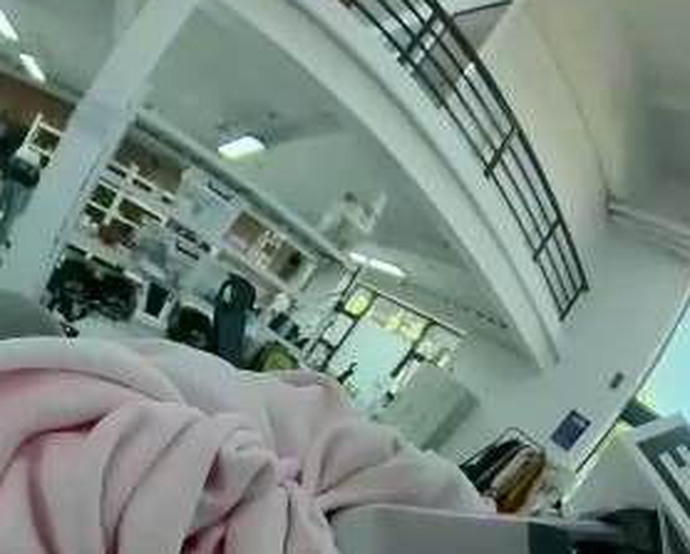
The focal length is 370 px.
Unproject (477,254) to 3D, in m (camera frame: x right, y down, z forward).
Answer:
(1.186, -0.228, 3.621)

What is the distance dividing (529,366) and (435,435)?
5.221 feet

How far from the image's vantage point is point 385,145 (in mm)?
2839

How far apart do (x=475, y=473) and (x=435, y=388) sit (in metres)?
1.242

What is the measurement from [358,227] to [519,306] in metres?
2.244

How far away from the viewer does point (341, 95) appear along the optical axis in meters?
2.577

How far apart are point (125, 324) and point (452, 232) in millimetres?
2720

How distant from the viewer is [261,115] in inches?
150.02

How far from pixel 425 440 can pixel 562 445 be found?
65.12 inches

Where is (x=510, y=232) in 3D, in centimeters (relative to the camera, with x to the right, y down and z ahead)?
(150.9, -45.1, 369.7)

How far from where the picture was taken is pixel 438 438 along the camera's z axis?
4.604m

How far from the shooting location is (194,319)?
254.0 centimetres

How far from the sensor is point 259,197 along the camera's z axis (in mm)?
2504

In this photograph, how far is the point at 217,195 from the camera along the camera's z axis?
237.4 centimetres

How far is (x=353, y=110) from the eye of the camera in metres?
2.647

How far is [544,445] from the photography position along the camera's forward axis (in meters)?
4.274

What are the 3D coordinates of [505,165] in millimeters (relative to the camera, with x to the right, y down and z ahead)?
(1526, -1093, 3844)
